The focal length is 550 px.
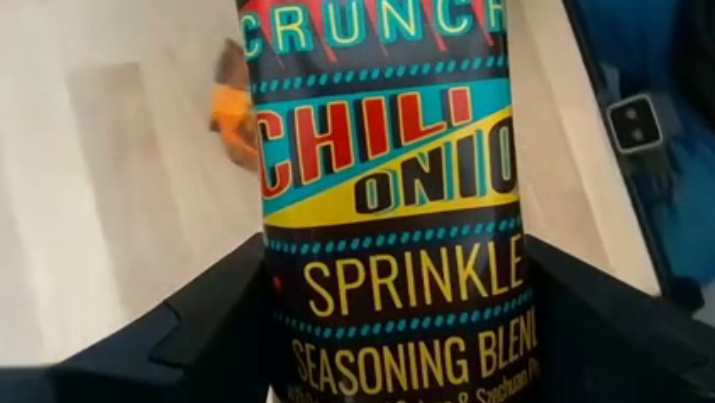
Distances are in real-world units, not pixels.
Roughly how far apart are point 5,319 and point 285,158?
32.6cm

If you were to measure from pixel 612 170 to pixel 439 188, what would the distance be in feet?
1.54

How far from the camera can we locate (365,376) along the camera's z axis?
0.08m

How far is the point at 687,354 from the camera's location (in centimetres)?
6.3

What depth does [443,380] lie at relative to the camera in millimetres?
78

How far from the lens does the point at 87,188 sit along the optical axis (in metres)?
0.35

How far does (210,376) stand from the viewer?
6.2 cm

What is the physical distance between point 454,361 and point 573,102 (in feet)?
1.52

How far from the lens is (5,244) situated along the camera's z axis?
1.081 ft

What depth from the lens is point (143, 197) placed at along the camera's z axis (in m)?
0.36

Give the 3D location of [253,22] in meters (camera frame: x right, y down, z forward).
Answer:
(-0.015, -0.025, 0.076)

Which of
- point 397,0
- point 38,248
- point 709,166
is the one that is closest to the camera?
point 397,0

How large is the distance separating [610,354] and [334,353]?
0.04m

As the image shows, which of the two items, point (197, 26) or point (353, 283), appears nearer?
point (353, 283)

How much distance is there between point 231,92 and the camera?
0.32m

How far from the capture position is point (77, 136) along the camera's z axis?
0.35m

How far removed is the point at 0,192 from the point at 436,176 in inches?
13.61

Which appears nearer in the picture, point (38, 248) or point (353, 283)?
point (353, 283)

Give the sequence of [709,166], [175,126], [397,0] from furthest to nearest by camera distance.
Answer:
[709,166] → [175,126] → [397,0]

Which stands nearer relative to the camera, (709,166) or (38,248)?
(38,248)

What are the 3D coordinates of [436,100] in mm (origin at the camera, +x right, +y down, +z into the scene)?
(11, -14, 75)

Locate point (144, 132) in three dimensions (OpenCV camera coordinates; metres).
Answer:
(-0.144, -0.047, 0.366)

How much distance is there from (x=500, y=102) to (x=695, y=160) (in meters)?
0.91
